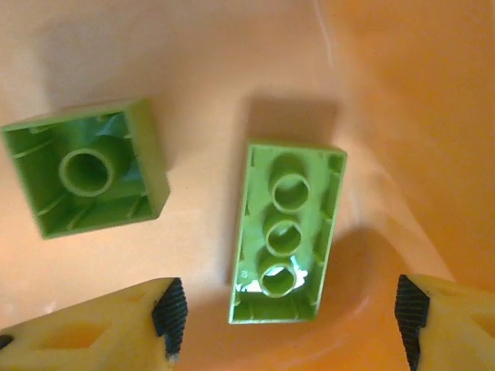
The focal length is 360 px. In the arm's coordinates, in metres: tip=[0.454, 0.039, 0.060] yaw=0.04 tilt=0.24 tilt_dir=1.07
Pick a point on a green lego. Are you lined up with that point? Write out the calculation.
Green lego: at (88, 162)
Spot straight below the gripper: (280, 246)
Gap right in the picture ≈ -0.054 m
Gap up in the picture ≈ 0.032 m
Picture right, in the arm's axes = (cos(yaw), sin(yaw)) = (cos(0.04), sin(0.04)) = (0.999, 0.040)
Picture up, in the arm's axes = (-sin(yaw), cos(yaw)) = (-0.040, 0.999)
Move = gap right × picture right + gap up × picture up = -0.054 × (0.999, 0.040) + 0.032 × (-0.040, 0.999) = (-0.055, 0.030) m
Goal = tip + move = (0.454, 0.039) + (-0.055, 0.030) = (0.399, 0.069) m
Distance to move = √((-0.055)² + 0.030²) = 0.063 m
Lined up (within 0.02 m)? 0.063 ≥ 0.02, so no
